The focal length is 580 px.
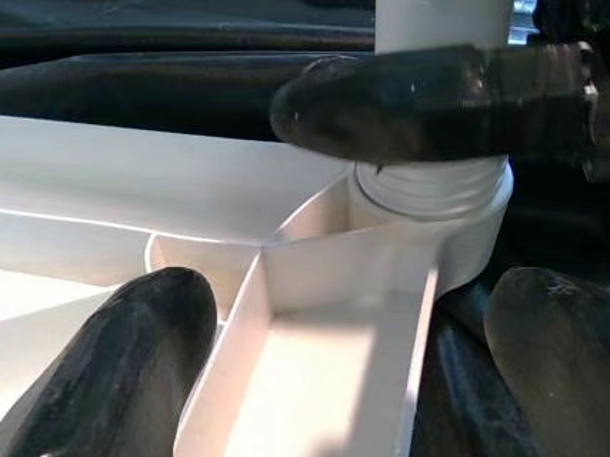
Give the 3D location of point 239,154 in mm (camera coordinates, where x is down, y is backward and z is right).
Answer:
(-27, -215, -24)

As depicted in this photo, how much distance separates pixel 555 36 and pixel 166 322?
0.122 meters

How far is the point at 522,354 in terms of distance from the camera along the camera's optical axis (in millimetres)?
92

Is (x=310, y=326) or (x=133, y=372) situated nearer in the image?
(x=133, y=372)

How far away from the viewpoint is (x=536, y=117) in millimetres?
124

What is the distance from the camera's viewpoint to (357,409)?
160 mm

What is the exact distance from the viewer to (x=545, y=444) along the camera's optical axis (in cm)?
8.5

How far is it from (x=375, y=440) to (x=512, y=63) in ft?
0.325

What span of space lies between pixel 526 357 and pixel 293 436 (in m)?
0.085

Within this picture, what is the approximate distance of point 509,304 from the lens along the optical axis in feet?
0.316

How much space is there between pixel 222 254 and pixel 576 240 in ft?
0.400

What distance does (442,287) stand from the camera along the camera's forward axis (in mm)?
195

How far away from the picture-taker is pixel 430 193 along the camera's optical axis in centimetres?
17.6

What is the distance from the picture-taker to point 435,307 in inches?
7.63

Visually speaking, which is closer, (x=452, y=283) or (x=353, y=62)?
(x=353, y=62)

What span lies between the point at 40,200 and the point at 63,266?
5.0cm

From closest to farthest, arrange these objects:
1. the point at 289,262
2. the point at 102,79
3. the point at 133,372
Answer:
the point at 133,372 → the point at 289,262 → the point at 102,79

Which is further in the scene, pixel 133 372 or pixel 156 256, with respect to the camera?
pixel 156 256

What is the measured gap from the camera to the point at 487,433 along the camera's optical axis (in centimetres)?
15.9

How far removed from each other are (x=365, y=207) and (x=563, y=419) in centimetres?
11.8

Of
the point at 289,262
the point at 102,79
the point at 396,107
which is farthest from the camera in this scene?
the point at 102,79

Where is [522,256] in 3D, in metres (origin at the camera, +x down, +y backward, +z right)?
(0.010, -0.203, 0.076)

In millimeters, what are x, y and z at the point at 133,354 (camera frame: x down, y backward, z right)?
(15, -70, -21)
